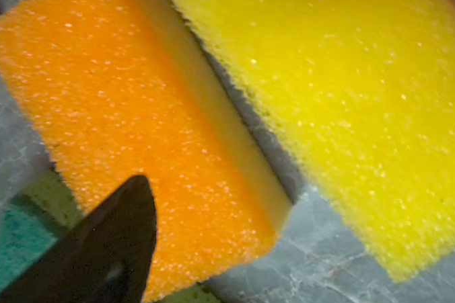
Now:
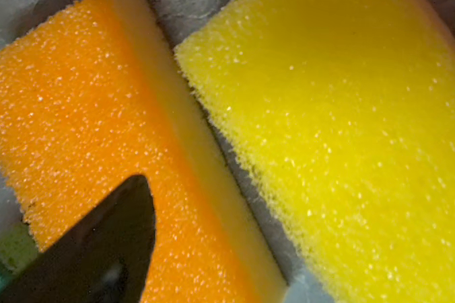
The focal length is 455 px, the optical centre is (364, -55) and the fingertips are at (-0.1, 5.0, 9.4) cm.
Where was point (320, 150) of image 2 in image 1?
[304, 65]
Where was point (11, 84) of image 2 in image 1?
[27, 36]
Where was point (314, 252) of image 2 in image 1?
[307, 159]
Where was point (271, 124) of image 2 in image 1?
[259, 45]
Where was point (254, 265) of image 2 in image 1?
[259, 184]
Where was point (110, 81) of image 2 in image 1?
[113, 22]
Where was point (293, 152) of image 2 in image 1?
[280, 69]
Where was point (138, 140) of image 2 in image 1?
[143, 74]
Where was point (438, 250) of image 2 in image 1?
[416, 145]
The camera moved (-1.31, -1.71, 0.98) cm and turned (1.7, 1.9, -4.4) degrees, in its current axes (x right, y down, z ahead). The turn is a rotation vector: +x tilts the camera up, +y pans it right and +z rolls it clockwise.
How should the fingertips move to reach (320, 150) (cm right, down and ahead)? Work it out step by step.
Match in image 1: (304, 65)
Lens distortion: small
Corrected for the turn = (304, 65) rotated by (-1.7, -1.9, 4.4) degrees = (278, 75)
Shift in y = 75 - 150 = -75 px
Pixels from centre = 75 - (-55) = 130 px
Depth = (focal length * move down - pixels from centre * move ahead) / shift = (455 * (-1.71) - 130 * 0.98) / (-75) = (-778.05 - 127.4) / (-75) = -905.45 / (-75) = 12.1 cm
Right of the camera ~ -1.2 cm
Down from the camera ~ 5.1 cm
From the fingertips = (right, down, depth) - fingertips = (-1.2, 5.1, 12.1) - (-0.1, 5.0, 9.4) = (-1.1, 0.1, 2.7) cm
Between the fingers? no
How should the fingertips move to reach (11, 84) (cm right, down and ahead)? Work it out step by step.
Match in image 1: (27, 36)
Lens distortion: small
Corrected for the turn = (27, 36) rotated by (-1.7, -1.9, 4.4) degrees = (-6, 25)
Shift in y = 25 - 84 = -59 px
Pixels from centre = 25 - (-55) = 80 px
Depth = (focal length * move down - pixels from centre * move ahead) / shift = (455 * (-1.71) - 80 * 0.98) / (-59) = (-778.05 - 78.4) / (-59) = -856.45 / (-59) = 14.5 cm
Right of the camera ~ -11.3 cm
Down from the camera ~ 4.2 cm
From the fingertips = (right, down, depth) - fingertips = (-11.3, 4.2, 14.5) - (-0.1, 5.0, 9.4) = (-11.2, -0.8, 5.1) cm
Between the fingers? no
